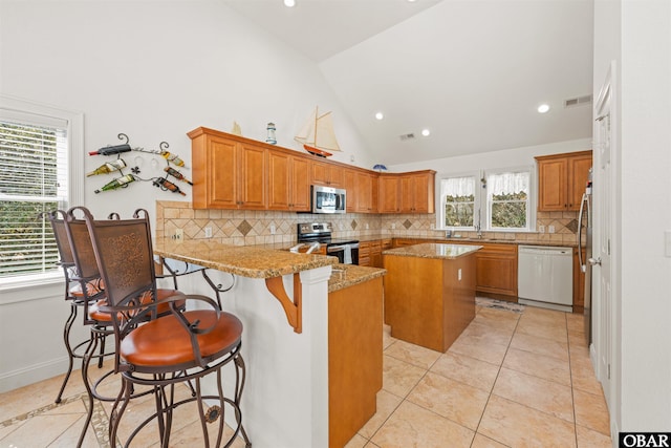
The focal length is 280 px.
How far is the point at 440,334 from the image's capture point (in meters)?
2.67

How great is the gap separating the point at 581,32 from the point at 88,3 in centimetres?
517

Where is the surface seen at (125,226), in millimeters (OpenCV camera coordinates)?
(-831, 8, 1100)

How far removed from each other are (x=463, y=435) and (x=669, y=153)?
1824 millimetres

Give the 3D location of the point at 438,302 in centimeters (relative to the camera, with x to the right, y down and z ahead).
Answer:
(99, 76, 268)

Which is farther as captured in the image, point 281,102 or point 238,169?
point 281,102

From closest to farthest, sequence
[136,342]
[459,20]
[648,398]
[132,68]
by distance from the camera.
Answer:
[136,342] < [648,398] < [132,68] < [459,20]

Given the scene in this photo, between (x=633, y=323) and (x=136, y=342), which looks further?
(x=633, y=323)

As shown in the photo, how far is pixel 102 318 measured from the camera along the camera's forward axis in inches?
63.4

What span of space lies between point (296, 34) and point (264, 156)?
1992mm

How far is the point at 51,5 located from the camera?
2312mm

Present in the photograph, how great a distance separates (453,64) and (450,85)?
13.0 inches

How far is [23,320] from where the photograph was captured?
2221 millimetres

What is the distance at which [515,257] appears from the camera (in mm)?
4293

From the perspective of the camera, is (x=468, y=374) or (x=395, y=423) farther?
(x=468, y=374)

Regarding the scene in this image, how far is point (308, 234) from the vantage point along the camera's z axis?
4582mm

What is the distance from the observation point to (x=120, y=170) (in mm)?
2678

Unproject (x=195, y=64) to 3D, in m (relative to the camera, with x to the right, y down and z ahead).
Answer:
(-1.64, -1.86, 3.25)

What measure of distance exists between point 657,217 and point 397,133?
4.49m

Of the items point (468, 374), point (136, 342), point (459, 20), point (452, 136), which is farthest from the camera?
point (452, 136)

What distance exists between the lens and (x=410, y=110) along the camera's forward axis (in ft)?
16.3

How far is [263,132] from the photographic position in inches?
157

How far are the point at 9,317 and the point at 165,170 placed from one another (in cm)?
170
